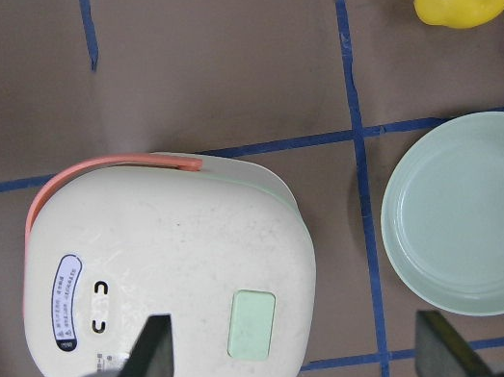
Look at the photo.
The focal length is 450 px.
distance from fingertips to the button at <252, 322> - 12 centimeters
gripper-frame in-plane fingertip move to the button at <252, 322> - 2 centimeters left; 5 centimeters down
